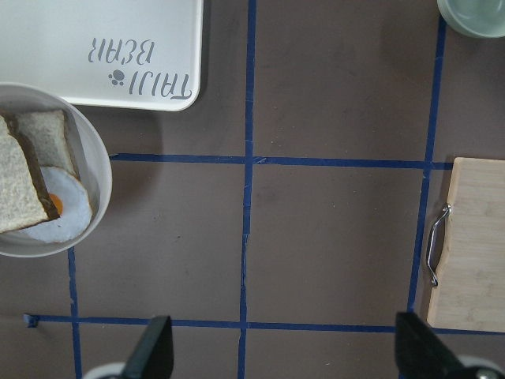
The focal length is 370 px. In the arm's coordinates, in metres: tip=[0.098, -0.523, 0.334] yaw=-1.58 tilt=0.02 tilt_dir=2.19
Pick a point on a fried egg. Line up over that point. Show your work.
Fried egg: at (67, 193)
Where the gripper would land: (266, 201)
Error right in the picture ≈ -0.236 m
Error up in the picture ≈ 0.026 m
Picture right, in the arm's axes = (cos(yaw), sin(yaw)) = (cos(-1.58), sin(-1.58)) = (-0.009, -1.000)
Picture up, in the arm's axes = (-sin(yaw), cos(yaw)) = (1.000, -0.009)
Move = error right * picture right + error up * picture up = -0.236 * (-0.009, -1.000) + 0.026 * (1.000, -0.009) = (0.028, 0.236) m
Goal = tip + move = (0.098, -0.523) + (0.028, 0.236) = (0.126, -0.287) m
Length of the move = sqrt(0.028^2 + 0.236^2) = 0.238 m
Lined up before the move (within 0.02 m)? 0.238 >= 0.02, so no
